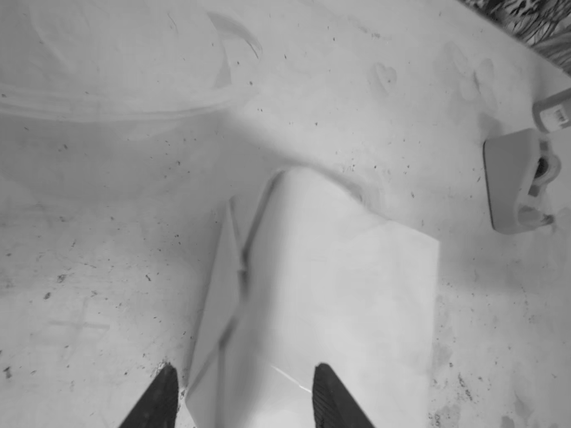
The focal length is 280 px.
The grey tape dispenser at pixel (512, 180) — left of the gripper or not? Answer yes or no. No
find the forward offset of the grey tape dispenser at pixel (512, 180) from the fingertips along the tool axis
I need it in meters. 0.271 meters
